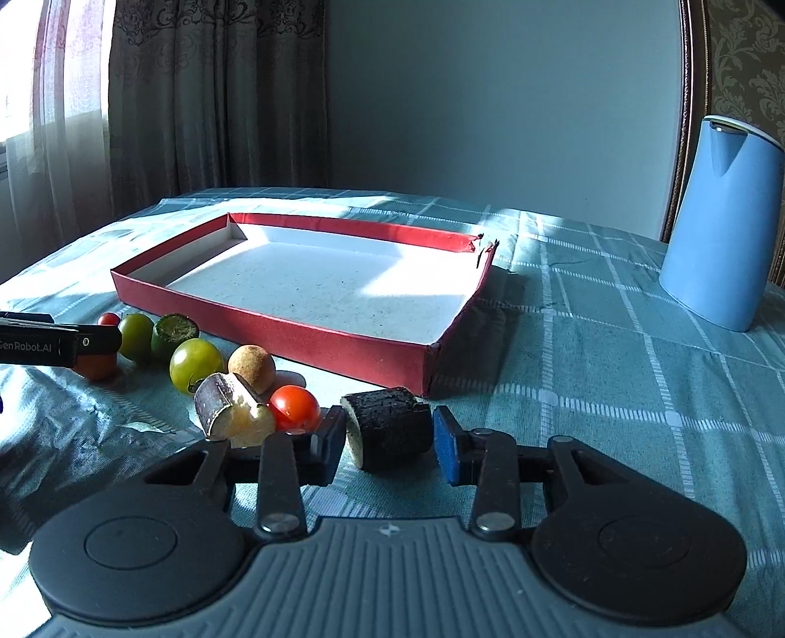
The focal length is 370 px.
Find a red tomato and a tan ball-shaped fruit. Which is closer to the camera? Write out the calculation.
Red tomato: pixel (295, 408), depth ~ 17.0 cm
Tan ball-shaped fruit: pixel (253, 368), depth ~ 19.4 cm
Compare the depths: 17.0 < 19.4
Answer: red tomato
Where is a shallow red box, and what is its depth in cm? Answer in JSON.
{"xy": [314, 339], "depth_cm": 20.6}
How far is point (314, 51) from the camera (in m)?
1.109
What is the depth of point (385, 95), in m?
1.107
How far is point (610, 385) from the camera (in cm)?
20.9
